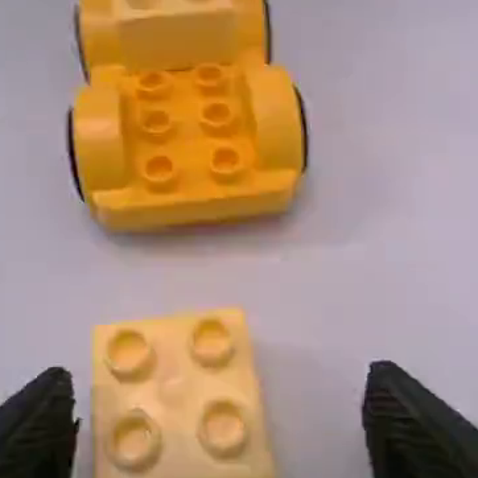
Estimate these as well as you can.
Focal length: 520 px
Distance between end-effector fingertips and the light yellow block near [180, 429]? About 1.0 centimeters from the light yellow block near [180, 429].
